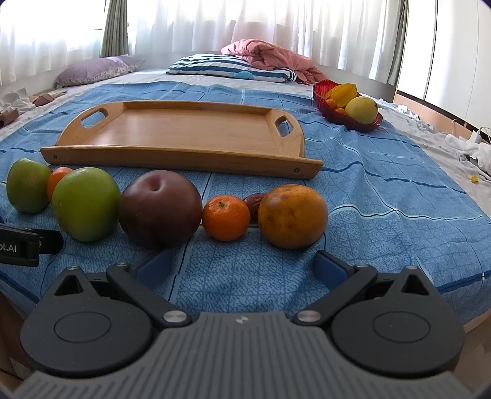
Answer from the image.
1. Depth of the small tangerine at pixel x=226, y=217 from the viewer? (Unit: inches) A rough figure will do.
6 inches
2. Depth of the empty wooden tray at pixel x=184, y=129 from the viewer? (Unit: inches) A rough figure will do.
14 inches
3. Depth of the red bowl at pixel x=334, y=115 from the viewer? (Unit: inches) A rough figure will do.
20 inches
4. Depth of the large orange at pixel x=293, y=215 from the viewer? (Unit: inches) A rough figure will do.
6 inches
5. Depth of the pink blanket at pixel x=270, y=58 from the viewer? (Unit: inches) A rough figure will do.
42 inches
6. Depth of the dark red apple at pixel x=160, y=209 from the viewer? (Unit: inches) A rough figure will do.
5 inches
